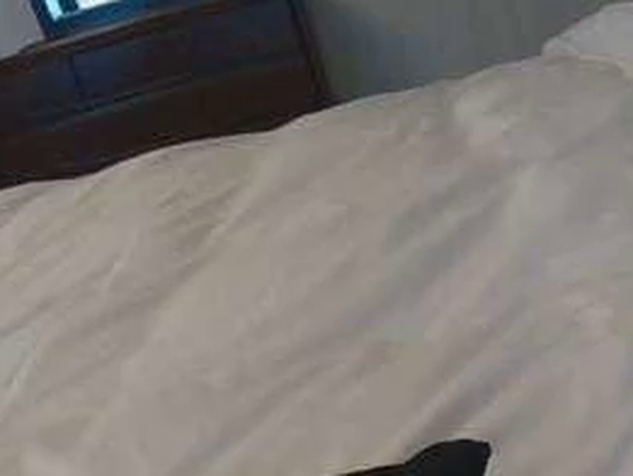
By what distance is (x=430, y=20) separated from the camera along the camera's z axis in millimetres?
3582

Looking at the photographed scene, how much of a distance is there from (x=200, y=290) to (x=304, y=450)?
0.319 metres

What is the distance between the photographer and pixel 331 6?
358.2cm

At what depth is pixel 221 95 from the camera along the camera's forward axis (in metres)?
3.172

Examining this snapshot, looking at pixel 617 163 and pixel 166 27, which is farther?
pixel 166 27

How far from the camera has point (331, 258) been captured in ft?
2.413

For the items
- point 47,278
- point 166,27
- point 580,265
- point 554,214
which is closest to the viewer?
point 580,265

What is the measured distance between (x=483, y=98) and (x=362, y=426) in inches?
33.59

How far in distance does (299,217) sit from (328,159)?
0.264 metres

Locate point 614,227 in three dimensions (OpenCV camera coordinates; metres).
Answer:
(0.204, -0.008, 0.634)

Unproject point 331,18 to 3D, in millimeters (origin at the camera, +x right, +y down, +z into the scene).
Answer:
(65, -796, 3595)

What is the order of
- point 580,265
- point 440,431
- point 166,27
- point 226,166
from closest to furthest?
point 440,431 → point 580,265 → point 226,166 → point 166,27

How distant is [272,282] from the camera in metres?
0.732

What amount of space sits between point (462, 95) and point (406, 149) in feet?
1.211

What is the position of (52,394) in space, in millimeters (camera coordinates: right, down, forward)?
(-170, 103, 642)

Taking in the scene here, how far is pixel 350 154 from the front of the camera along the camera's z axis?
3.811 feet

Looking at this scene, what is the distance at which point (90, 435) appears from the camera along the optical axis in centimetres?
55.1

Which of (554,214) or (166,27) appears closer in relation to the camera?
(554,214)

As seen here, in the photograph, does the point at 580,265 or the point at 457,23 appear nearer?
the point at 580,265

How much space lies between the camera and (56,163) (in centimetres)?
323.7

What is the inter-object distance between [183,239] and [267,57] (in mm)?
2244

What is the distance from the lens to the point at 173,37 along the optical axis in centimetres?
313.3

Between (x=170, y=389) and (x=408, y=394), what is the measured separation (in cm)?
16.0
